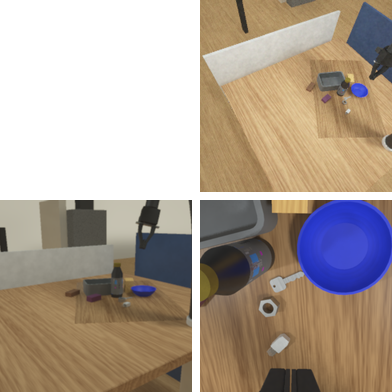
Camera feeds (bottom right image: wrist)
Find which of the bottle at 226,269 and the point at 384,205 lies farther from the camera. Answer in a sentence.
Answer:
Of the bottle at 226,269 and the point at 384,205, the one with the larger depth is the point at 384,205.
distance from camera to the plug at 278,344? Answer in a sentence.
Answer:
From the lens, the plug at 278,344 is about 34.5 cm away.
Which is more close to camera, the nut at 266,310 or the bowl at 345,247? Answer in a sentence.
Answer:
In the comparison between the nut at 266,310 and the bowl at 345,247, the closer to the camera is the bowl.
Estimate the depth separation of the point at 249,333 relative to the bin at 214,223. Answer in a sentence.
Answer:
The difference in camera distance, the point at 249,333 minus the bin at 214,223, is 5.1 cm.
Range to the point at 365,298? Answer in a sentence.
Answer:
From where the picture was taken, the point at 365,298 is about 30.8 cm away.
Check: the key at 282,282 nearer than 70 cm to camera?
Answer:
Yes
